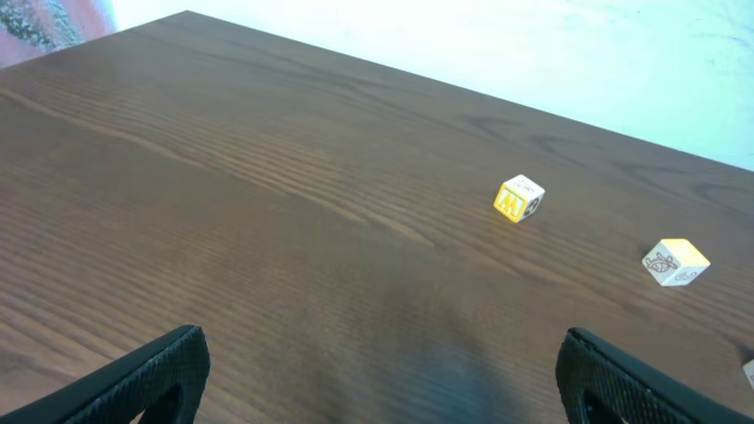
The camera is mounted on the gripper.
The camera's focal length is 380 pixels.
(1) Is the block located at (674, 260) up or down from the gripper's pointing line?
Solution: Down.
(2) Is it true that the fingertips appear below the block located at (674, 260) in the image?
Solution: Yes.
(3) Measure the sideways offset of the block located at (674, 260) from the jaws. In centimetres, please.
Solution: Right 25.0 centimetres.
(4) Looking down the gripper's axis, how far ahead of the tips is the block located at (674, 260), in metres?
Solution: 0.201 metres.
